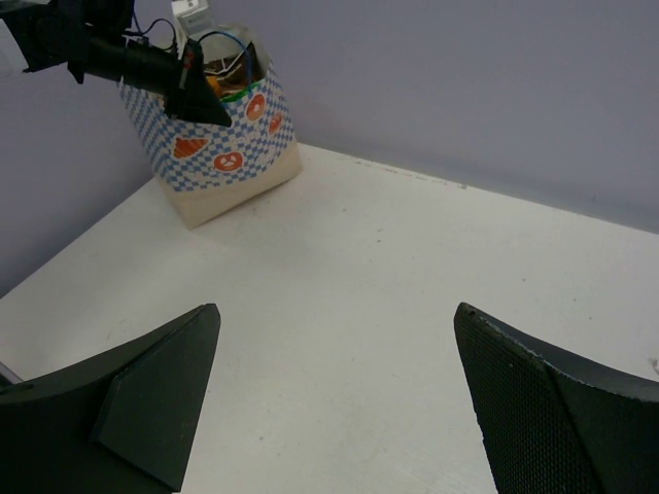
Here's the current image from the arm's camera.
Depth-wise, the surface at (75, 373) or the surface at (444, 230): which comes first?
The surface at (75, 373) is closer.
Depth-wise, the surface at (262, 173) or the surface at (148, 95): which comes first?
The surface at (148, 95) is closer.
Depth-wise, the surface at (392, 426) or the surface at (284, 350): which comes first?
The surface at (392, 426) is closer.
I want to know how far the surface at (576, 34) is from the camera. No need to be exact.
573 millimeters.
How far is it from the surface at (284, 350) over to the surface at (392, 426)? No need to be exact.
Somewhere around 191 millimeters.
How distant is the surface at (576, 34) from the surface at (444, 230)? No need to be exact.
My estimate is 348 millimeters.
